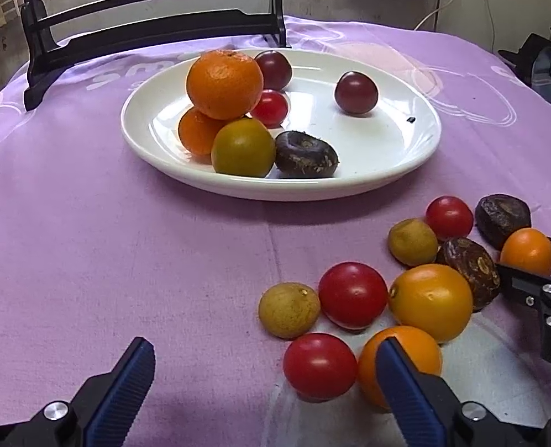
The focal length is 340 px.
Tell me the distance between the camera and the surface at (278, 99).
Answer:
Approximately 25.7 centimeters.
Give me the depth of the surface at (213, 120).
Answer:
20.4 centimeters from the camera.
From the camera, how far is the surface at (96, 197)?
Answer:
Estimated at 21.5 centimeters.
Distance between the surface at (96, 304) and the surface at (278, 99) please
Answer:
Estimated: 19.8 centimeters.
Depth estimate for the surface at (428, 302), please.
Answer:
I'd estimate 13.3 centimeters.
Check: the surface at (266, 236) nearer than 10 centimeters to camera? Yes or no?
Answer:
no
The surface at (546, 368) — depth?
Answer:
13.4 centimeters from the camera.
